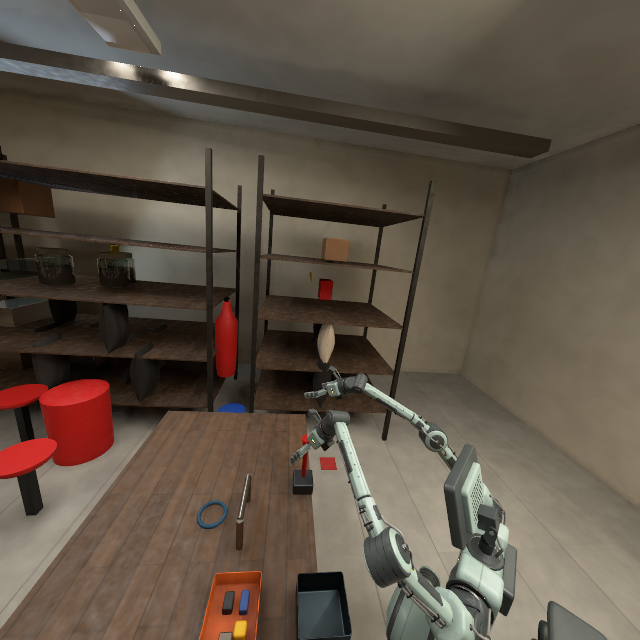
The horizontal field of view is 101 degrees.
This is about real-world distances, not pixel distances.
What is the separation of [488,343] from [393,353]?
149.9 centimetres

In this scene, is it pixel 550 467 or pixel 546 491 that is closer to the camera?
pixel 546 491

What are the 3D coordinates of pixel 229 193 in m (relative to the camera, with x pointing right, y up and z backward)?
(-1.282, 1.793, -3.685)

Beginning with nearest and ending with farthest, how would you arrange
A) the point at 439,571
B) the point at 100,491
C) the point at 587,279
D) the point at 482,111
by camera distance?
the point at 439,571
the point at 100,491
the point at 482,111
the point at 587,279

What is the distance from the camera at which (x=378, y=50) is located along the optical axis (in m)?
1.969

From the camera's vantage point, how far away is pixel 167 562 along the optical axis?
96.0 centimetres

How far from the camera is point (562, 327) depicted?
310.4cm

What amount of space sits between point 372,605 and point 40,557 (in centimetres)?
200.0

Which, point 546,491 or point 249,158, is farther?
point 249,158

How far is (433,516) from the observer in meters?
2.073

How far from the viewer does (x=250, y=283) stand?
4.042 m

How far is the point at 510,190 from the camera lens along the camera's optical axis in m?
4.003

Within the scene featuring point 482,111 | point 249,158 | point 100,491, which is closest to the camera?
point 100,491

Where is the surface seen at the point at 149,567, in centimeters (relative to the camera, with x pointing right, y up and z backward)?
(-61.6, -89.5, -94.0)

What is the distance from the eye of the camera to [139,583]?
0.894m

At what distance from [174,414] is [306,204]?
77.14 inches

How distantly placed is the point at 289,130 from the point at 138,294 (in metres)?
2.804

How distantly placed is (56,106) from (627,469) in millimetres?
7425

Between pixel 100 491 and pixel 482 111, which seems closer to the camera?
pixel 100 491

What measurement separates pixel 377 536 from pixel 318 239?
12.471 ft

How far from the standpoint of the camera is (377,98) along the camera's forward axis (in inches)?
100.96

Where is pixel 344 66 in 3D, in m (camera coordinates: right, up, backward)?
(0.205, 2.119, -2.174)

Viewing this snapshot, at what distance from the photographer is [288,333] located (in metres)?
3.618
